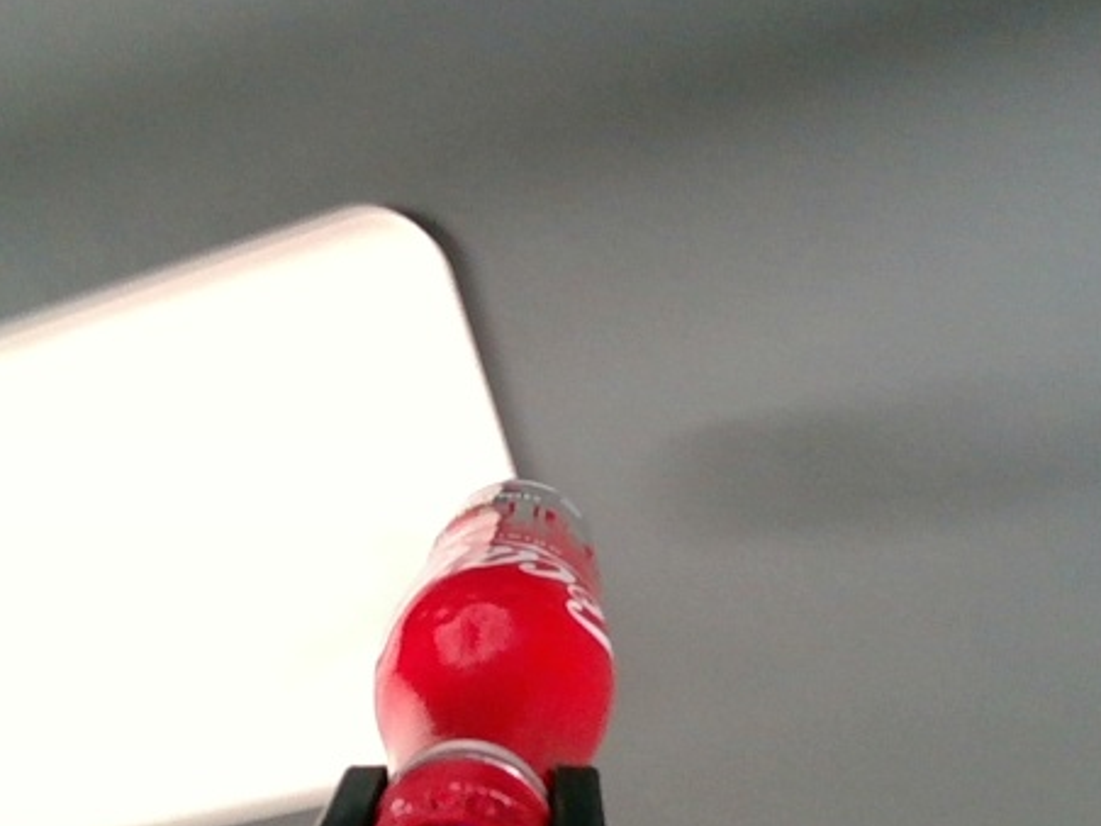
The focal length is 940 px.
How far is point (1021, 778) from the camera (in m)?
0.446
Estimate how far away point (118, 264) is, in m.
0.420
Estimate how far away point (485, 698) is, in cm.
17.1
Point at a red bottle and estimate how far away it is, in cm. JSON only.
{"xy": [495, 666], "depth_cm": 17.7}
